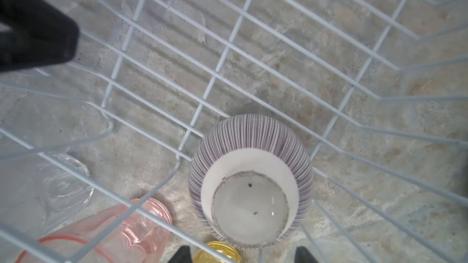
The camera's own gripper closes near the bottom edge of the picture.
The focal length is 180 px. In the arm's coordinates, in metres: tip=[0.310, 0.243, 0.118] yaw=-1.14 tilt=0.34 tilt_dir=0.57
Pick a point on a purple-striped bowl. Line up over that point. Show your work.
Purple-striped bowl: pixel (249, 177)
Going straight down, the gripper lands at: (242, 234)
Offset right in the image ≈ 0.004 m
Offset up in the image ≈ 0.035 m
Image right, in the arm's axes = (cos(yaw), sin(yaw)) = (cos(-1.14), sin(-1.14)) = (0.418, -0.909)
Image up, in the arm's axes = (-sin(yaw), cos(yaw)) = (0.909, 0.418)
Move = offset right * image right + offset up * image up = 0.004 * (0.418, -0.909) + 0.035 * (0.909, 0.418) = (0.033, 0.011) m
Goal = tip + move = (0.310, 0.243) + (0.033, 0.011) = (0.343, 0.254) m
Distance to move = sqrt(0.033^2 + 0.011^2) = 0.035 m
Lined up before the move (within 0.02 m)? 0.035 >= 0.02, so no
